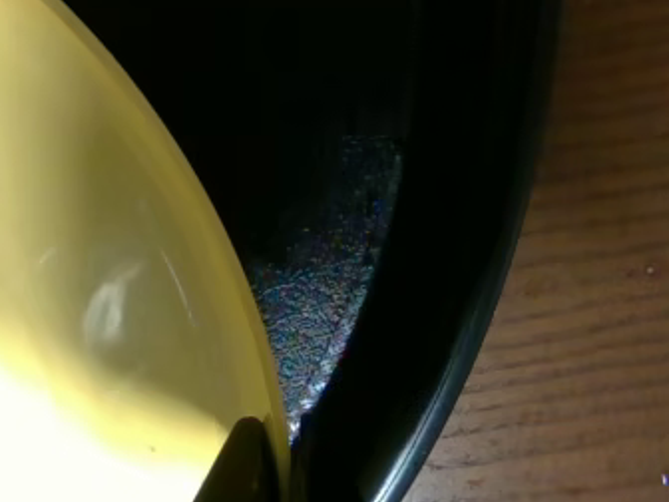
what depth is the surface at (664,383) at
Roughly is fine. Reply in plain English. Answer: Its depth is about 14 cm.
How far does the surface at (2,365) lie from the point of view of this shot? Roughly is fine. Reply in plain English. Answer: 11 cm or so.
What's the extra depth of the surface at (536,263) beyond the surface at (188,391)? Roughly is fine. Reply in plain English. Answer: 2 cm more distance.
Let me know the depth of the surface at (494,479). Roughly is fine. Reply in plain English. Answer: Approximately 14 cm.
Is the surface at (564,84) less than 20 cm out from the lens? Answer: Yep
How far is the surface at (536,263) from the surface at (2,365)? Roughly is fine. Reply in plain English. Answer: 10 cm
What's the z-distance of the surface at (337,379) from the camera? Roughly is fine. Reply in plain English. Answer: That's 13 cm.
